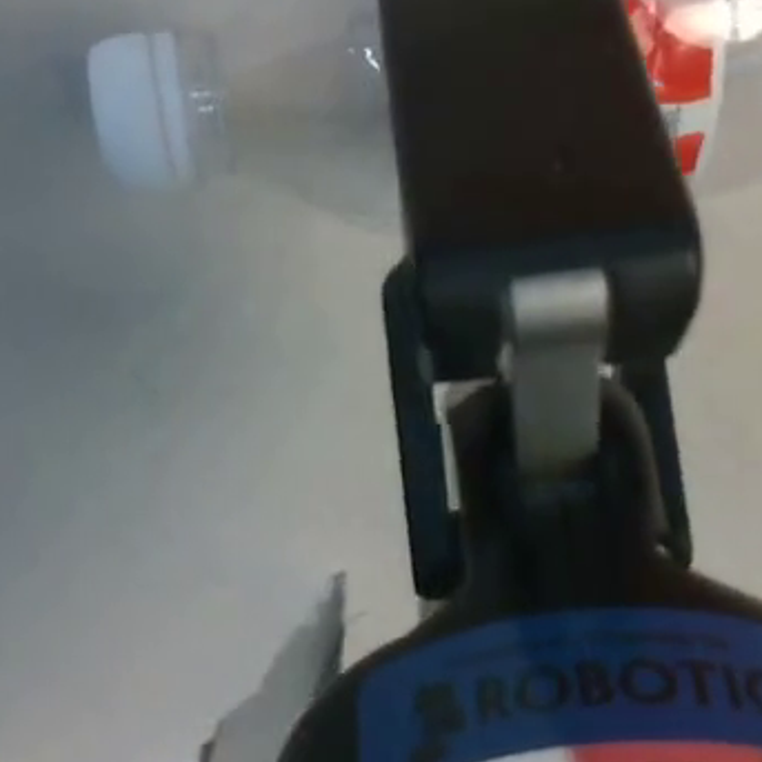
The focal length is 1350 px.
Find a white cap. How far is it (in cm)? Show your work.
Position in the image: (134, 67)
Endpoints: (129, 33), (151, 187)
Span in the image = sqrt((151 - 129)^2 + (187 - 33)^2) = 156 px
Actual span: about 3.1 cm
Depth = focal length * actual span / span in the image = 1350 * 3.1 / 156 = 26.8 cm
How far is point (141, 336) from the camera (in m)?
0.367
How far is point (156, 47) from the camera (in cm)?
27.3
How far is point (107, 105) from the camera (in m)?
0.271
